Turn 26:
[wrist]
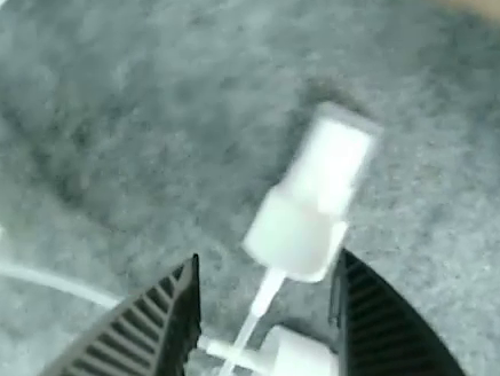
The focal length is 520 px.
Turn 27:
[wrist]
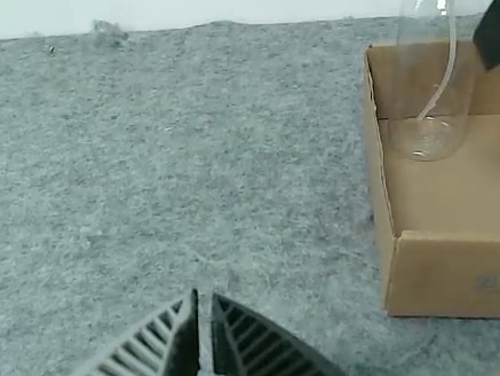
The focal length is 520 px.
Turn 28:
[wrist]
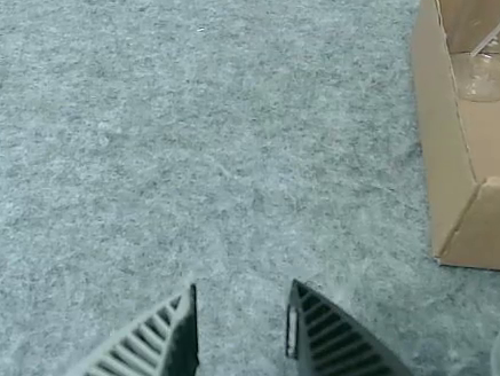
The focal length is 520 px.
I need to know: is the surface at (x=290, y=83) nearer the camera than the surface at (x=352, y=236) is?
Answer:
no
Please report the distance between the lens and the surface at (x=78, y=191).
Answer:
25.8 centimetres
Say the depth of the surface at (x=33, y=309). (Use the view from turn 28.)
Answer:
21.8 centimetres
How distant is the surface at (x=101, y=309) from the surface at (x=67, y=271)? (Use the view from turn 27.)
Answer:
4.1 centimetres
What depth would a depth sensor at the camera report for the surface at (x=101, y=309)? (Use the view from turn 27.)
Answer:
29.5 centimetres
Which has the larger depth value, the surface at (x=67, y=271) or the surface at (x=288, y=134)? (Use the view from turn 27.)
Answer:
the surface at (x=288, y=134)
